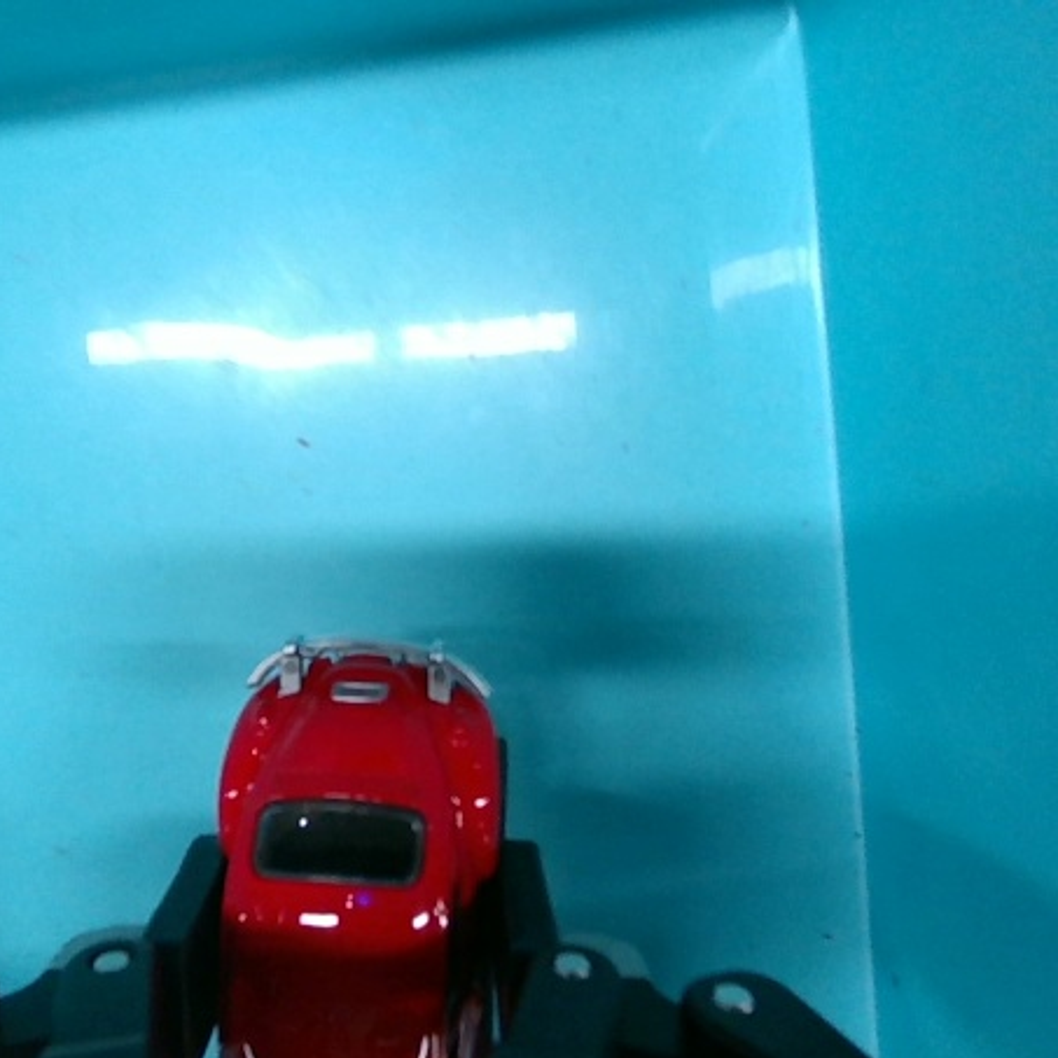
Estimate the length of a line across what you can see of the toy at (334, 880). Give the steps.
Actual size ≈ 3.8 cm
Edges: (227, 880), (486, 880)
Size in pixels = 486 - 227 = 259 px
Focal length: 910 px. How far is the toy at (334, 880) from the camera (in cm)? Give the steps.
Distance = focal length × actual size / size in pixels = 910 × 3.8 / 259 = 13.4 cm
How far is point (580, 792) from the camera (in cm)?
19.6
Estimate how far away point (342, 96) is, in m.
0.179
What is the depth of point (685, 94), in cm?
17.6
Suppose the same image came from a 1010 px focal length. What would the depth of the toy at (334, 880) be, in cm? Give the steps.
Distance = focal length × actual size / size in pixels = 1010 × 3.8 / 259 = 14.8 cm
